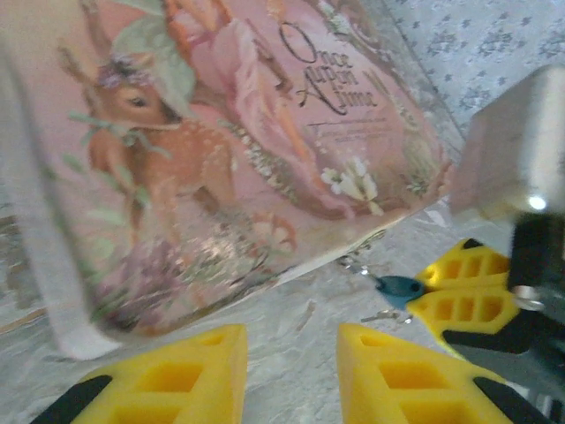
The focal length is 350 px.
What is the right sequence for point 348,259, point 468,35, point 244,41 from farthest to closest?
1. point 468,35
2. point 348,259
3. point 244,41

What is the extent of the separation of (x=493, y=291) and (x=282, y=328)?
0.119 m

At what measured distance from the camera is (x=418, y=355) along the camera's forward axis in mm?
72

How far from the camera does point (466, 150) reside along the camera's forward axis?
0.315 feet

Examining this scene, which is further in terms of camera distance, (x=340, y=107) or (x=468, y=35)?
(x=468, y=35)

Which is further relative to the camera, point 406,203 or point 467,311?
point 406,203

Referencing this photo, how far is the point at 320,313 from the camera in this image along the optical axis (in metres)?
0.231

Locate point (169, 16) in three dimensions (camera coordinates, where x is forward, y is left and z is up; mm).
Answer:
(134, 46, 77)

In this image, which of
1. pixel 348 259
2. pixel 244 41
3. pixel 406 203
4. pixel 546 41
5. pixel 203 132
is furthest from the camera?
pixel 546 41

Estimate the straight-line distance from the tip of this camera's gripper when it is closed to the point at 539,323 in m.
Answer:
0.082

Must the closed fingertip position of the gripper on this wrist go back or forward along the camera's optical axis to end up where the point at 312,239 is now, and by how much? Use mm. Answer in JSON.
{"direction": "forward", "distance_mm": 42}

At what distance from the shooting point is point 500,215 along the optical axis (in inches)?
2.91

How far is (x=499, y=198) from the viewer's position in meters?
0.074

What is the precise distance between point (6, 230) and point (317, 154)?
0.450ft

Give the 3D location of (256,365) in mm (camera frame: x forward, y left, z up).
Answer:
(189, 17, -84)

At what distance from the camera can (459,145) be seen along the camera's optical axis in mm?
539

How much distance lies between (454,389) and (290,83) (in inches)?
5.70

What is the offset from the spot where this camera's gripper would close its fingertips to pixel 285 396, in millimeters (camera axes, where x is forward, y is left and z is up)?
(99, 2, -67)

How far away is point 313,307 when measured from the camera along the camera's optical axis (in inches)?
9.06

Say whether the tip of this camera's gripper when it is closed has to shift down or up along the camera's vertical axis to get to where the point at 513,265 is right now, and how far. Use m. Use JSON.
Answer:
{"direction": "up", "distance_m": 0.023}

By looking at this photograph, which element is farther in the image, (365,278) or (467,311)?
(365,278)

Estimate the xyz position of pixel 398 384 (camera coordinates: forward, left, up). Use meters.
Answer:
(0.073, -0.024, -0.036)

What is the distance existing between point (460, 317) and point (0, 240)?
19.4cm

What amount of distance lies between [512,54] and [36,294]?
0.681 meters

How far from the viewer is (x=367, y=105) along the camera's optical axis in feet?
0.668

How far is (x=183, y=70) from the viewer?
0.424 ft

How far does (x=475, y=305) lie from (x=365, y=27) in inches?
8.20
